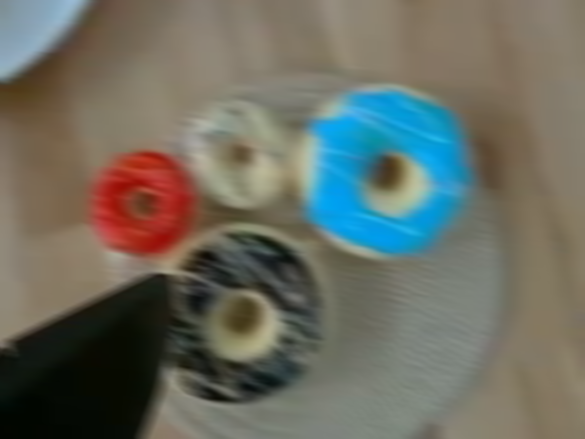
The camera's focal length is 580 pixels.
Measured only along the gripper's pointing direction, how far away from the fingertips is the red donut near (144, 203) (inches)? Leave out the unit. 5.6
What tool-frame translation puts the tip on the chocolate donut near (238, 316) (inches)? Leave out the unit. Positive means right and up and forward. (-2.1, -3.0, 4.9)
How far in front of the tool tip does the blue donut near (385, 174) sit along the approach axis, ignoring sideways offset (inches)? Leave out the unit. 6.2
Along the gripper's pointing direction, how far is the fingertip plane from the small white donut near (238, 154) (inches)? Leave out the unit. 6.2
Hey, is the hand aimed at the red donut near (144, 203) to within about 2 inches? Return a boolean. False
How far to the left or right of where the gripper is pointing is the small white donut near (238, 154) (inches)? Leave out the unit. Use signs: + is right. -2.2
